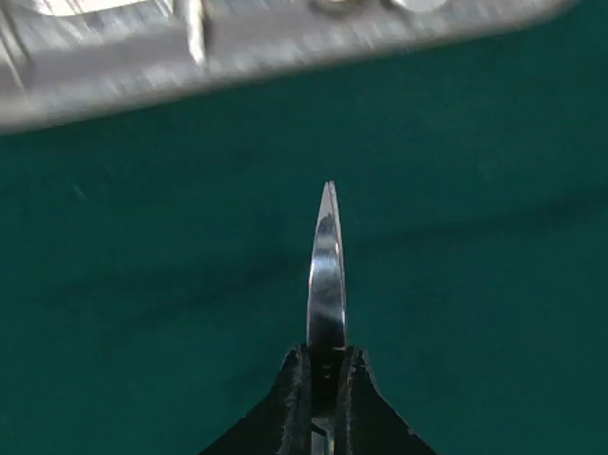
**The point at (x=480, y=208) and the point at (x=261, y=443): which of them is farther from the lens?**
The point at (x=480, y=208).

**is the camera less than 0.3 m away from the point at (x=447, y=253)**
Yes.

**What is the direct line distance between the point at (x=480, y=208) and the point at (x=447, y=253)? Round it.**
They're about 0.02 m apart.

**Work out how far the point at (x=261, y=443) is from the point at (x=430, y=379). Round it.**
Roughly 0.15 m.

**Is the point at (x=578, y=29) or the point at (x=51, y=201) the nearer one?**
It looks like the point at (x=578, y=29) is nearer.

